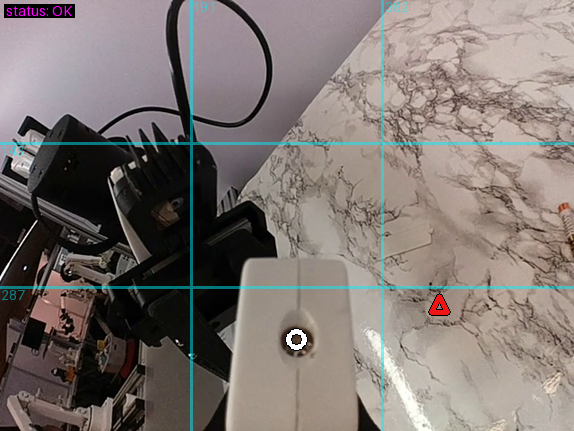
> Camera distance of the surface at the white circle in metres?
0.069
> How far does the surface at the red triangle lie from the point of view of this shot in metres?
0.236
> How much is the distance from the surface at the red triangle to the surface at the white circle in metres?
0.221
